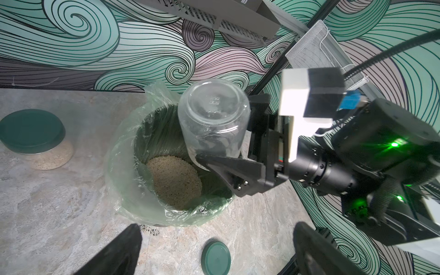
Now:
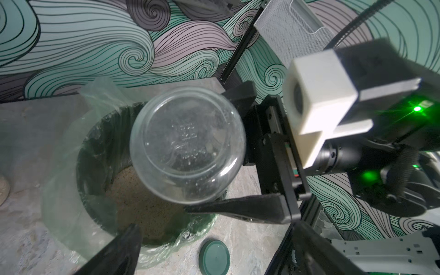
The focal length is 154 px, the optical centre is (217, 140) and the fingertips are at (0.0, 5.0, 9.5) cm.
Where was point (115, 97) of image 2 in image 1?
[166, 97]
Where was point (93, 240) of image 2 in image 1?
[138, 191]
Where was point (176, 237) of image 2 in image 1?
[193, 209]
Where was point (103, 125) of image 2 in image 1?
[155, 114]
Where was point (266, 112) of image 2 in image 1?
[275, 119]
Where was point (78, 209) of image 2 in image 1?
[129, 169]
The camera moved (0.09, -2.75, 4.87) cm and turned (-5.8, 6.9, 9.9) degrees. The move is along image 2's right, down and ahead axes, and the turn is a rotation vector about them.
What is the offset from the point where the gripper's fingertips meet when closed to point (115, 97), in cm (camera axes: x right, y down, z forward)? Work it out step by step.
Match in image 1: (166, 97)
Lens distortion: small, but non-square pixels can throw off triangulation
Depth by eye ≈ 21.7 cm
Right of the camera ≈ -14.3 cm
Down from the camera ≈ -5.6 cm
Offset = (right, down, depth) - fingertips = (-14.3, -5.6, 21.7) - (0.0, 5.0, 9.5) = (-14.3, -10.6, 12.2) cm
Between the fingers? no
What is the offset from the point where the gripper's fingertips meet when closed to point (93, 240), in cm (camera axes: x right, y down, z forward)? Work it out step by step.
Match in image 1: (138, 191)
Lens distortion: small
Corrected for the turn = (138, 191) rotated by (5.8, -6.9, -9.9) degrees = (125, 192)
Disparity in y = 192 - 240 = -48 px
Pixels from centre = 192 - 140 = 52 px
Depth = (focal length · move down - pixels from centre · move ahead) / disparity = (154 · (-2.75) - 52 · 4.87) / (-48) = (-423.5 - 253.24) / (-48) = -676.74 / (-48) = 14.1 cm
Right of the camera ≈ -11.3 cm
Down from the camera ≈ 8.5 cm
Offset = (right, down, depth) - fingertips = (-11.3, 8.5, 14.1) - (0.0, 5.0, 9.5) = (-11.3, 3.5, 4.6) cm
Between the fingers? no
